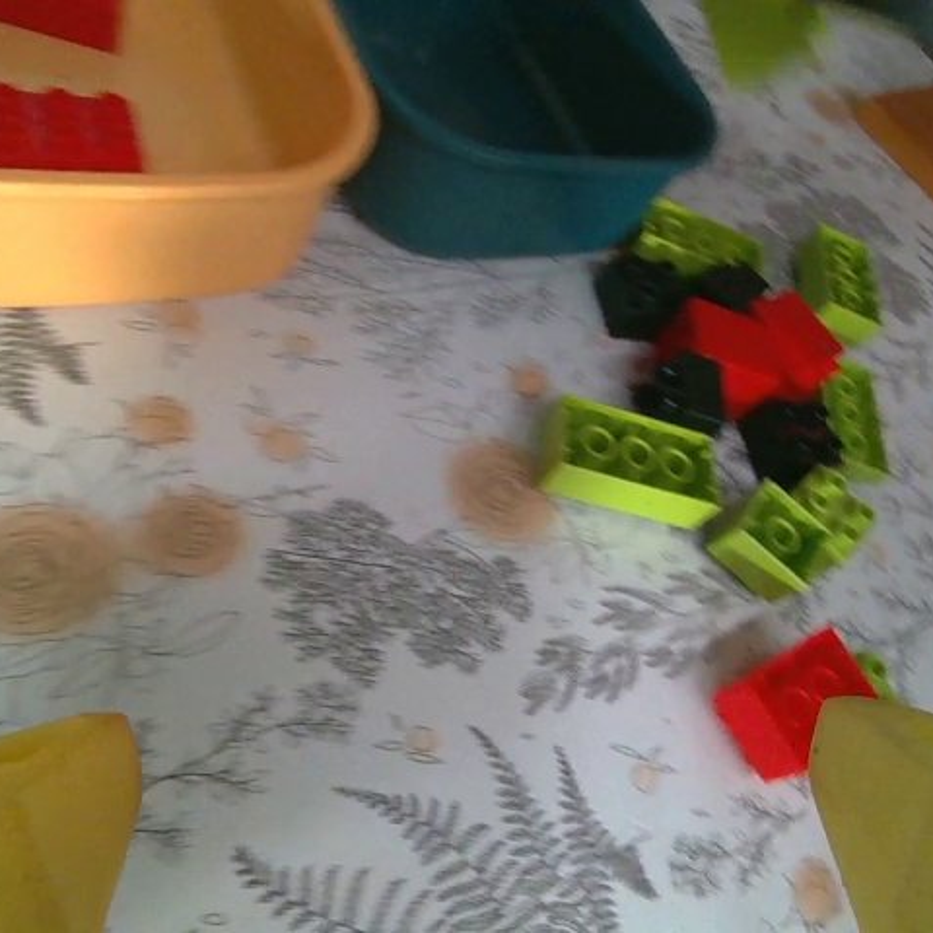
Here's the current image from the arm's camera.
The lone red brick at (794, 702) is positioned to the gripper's right.
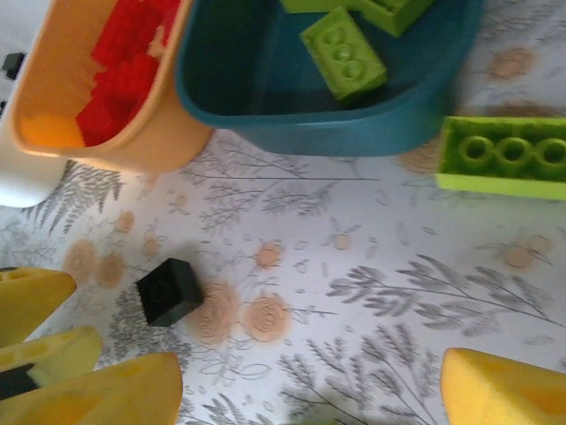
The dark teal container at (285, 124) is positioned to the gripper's left.
